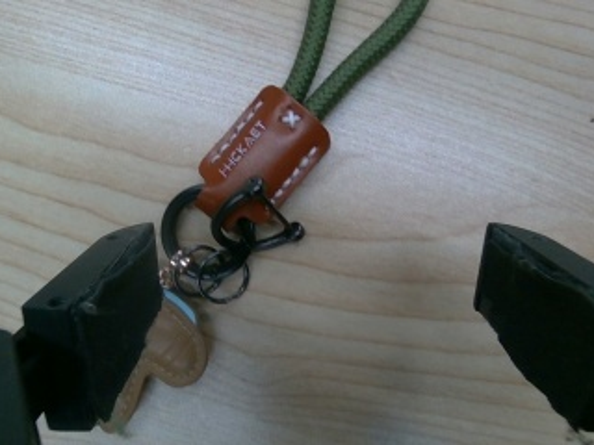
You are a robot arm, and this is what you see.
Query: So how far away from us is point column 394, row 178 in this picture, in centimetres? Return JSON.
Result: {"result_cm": 12.0}
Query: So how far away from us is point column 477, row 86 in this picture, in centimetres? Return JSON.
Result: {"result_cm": 11.9}
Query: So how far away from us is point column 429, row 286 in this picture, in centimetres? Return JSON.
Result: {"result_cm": 12.1}
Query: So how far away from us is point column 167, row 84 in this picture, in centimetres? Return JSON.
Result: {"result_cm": 11.9}
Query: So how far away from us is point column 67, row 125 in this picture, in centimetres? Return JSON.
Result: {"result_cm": 11.9}
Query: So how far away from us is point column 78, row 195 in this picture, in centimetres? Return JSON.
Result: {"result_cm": 12.0}
